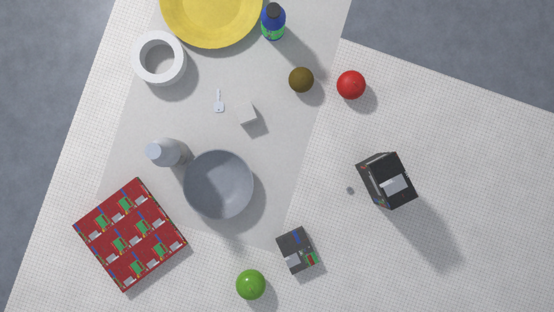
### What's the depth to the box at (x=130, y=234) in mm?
Looks like 1103 millimeters.

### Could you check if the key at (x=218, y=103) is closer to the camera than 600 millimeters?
nope

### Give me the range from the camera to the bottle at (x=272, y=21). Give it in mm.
I'd estimate 1012 millimeters.

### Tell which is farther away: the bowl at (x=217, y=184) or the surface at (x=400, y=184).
The bowl at (x=217, y=184).

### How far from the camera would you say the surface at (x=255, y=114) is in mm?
Looks like 1093 millimeters.

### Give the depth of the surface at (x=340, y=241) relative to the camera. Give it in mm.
1133 millimeters, roughly.

